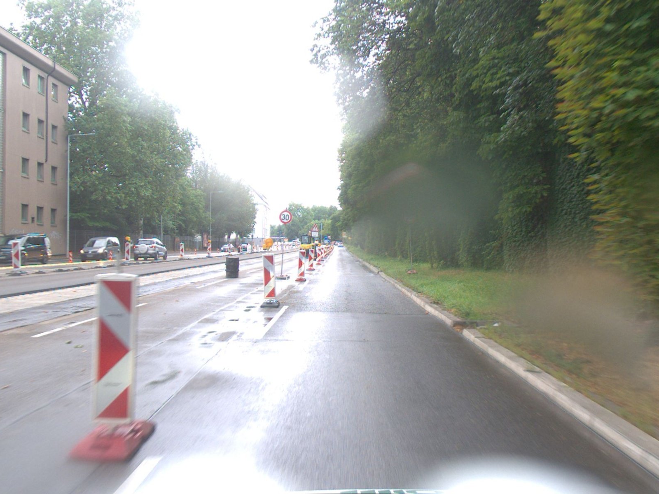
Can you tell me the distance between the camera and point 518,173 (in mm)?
20150

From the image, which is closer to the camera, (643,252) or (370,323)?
(643,252)

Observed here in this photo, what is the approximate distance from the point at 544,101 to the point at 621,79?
1209cm

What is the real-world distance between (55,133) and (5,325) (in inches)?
2207

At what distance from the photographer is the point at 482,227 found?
28.1 meters

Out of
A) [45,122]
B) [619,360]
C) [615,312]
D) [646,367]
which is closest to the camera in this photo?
[646,367]

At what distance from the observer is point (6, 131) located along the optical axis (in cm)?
5345

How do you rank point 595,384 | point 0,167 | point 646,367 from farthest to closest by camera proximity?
point 0,167 > point 646,367 > point 595,384

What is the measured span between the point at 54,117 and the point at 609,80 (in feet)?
205

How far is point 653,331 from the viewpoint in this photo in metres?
8.25

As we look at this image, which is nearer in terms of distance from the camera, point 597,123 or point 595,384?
point 595,384

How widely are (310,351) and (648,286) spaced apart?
4483 millimetres

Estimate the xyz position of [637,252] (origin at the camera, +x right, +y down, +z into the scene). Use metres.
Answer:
(3.48, 0.06, 7.36)

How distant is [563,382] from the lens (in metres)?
6.93

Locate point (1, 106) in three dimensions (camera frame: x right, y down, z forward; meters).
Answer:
(-25.49, -10.43, 52.82)

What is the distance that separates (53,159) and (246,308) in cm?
5182

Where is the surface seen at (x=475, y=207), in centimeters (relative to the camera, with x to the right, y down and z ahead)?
(618, -160, 2801)

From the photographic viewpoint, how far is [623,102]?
728cm

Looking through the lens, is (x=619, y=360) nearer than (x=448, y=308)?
Yes

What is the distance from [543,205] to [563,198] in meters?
3.58

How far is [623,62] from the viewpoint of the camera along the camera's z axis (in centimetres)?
813

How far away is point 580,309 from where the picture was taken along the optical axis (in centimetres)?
1243

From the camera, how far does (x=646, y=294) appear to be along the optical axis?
23.3 feet
